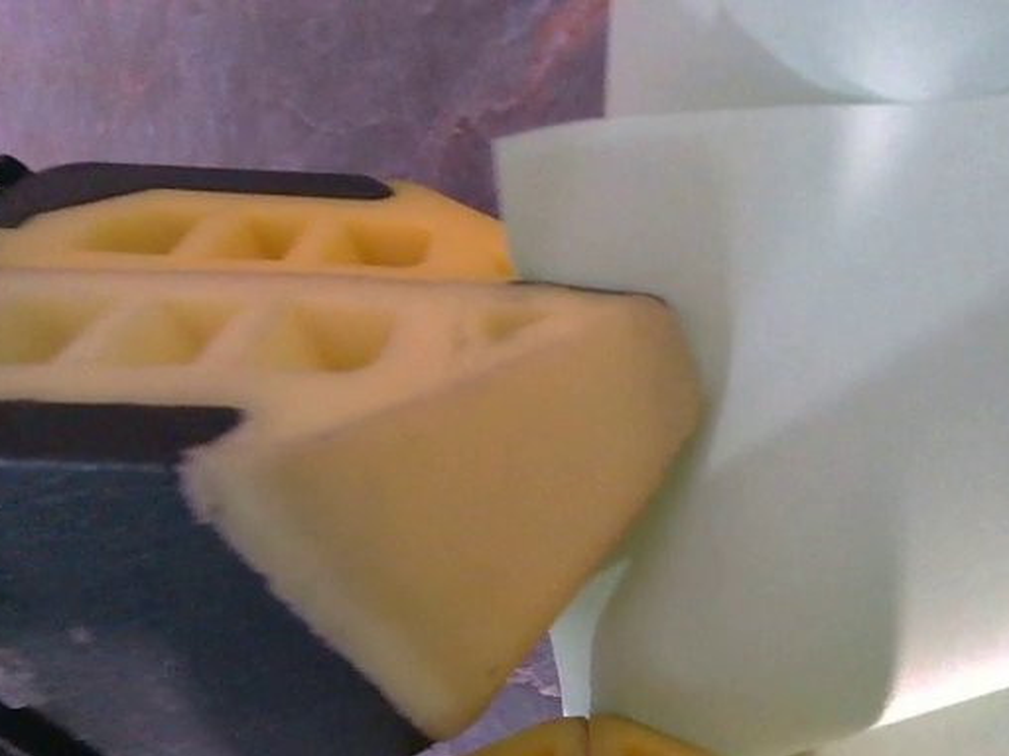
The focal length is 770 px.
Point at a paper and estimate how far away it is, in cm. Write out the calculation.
Location: (942, 501)
Opposite edges: (855, 104), (919, 711)
Apparent size = √((919 − 855)² + (711 − 104)²) = 610 px
Actual size ≈ 5.0 cm
Distance from the camera = focal length × actual size / apparent size = 770 × 5.0 / 610 = 6.3 cm
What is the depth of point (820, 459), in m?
0.067
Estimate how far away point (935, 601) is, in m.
0.063
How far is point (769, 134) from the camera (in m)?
0.062
